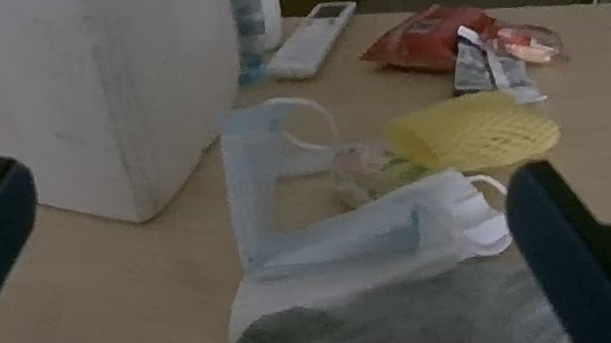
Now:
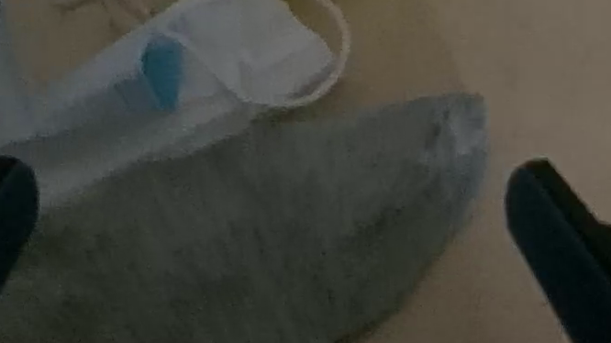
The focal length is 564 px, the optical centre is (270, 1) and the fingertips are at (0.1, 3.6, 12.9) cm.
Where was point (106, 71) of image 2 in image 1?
[379, 224]
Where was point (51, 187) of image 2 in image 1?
[323, 293]
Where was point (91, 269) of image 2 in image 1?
[357, 342]
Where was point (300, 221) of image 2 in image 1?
[497, 316]
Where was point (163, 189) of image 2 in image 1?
[405, 297]
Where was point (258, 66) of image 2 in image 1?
[467, 230]
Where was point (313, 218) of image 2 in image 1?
[505, 314]
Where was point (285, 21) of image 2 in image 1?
[482, 205]
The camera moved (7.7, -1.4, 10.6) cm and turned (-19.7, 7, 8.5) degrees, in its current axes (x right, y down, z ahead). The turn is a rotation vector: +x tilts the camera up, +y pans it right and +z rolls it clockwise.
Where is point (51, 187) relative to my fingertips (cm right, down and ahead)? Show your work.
Same point in image 1: (323, 293)
Lens distortion: too large to triangulate
Depth ~ 16.9 cm
Right of the camera ~ -7.2 cm
Down from the camera ~ 6.1 cm
From the fingertips = (right, down, depth) - fingertips = (-7.2, 6.1, 16.9) - (0.1, 3.6, 12.9) = (-7.3, 2.5, 4.0) cm
Between the fingers? no
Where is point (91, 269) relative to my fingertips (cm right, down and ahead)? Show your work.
Same point in image 1: (357, 342)
Lens distortion: too large to triangulate
Depth ~ 14.1 cm
Right of the camera ~ -5.1 cm
Down from the camera ~ 7.6 cm
From the fingertips = (right, down, depth) - fingertips = (-5.1, 7.6, 14.1) - (0.1, 3.6, 12.9) = (-5.2, 4.0, 1.2) cm
Between the fingers? no
